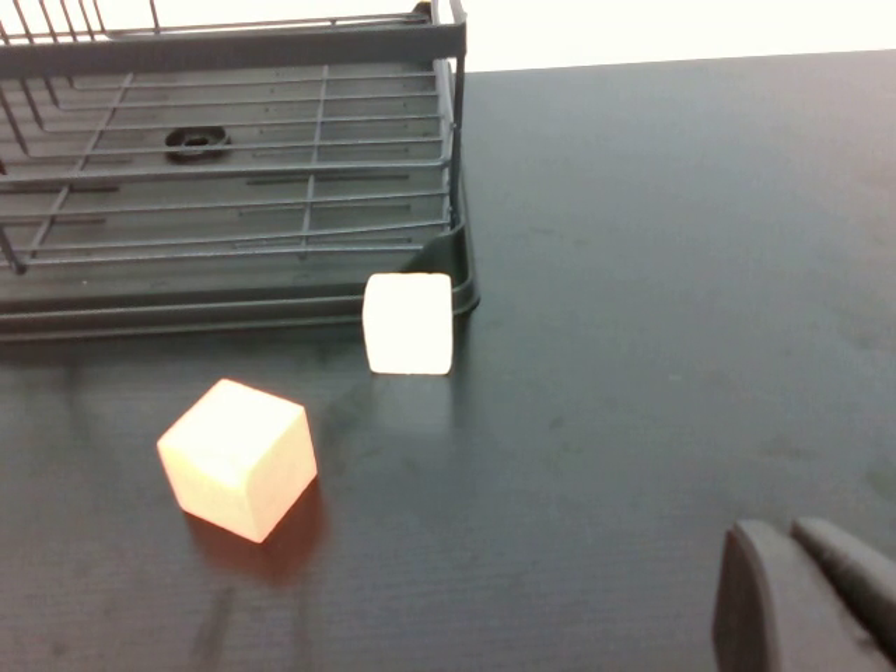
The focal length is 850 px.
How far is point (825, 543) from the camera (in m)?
0.106
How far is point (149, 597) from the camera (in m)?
0.300
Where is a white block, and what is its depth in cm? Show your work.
Position in the image: (409, 324)
Endpoints: (408, 273), (408, 374)
Apparent span = 374 − 273 = 101 px
True span ≈ 4.6 cm
Distance from the camera = focal length × true span / apparent span = 850 × 4.6 / 101 = 38.7 cm
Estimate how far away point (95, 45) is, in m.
0.315
